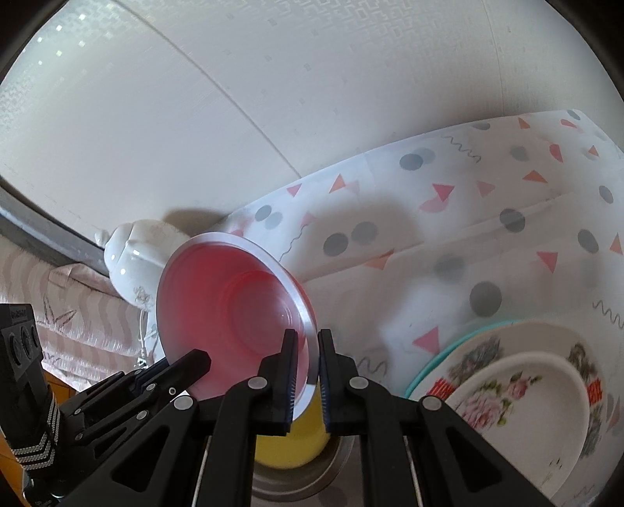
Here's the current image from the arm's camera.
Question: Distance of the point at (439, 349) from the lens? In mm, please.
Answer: Approx. 166 millimetres.

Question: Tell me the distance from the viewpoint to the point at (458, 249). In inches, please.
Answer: Approx. 7.5 inches.

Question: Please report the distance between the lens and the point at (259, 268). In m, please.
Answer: Approx. 0.151 metres.

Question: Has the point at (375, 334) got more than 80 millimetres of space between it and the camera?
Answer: Yes.

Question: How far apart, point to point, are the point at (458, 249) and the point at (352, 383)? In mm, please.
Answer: Approx. 179 millimetres.

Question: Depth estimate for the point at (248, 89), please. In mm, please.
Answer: Approx. 223 millimetres.

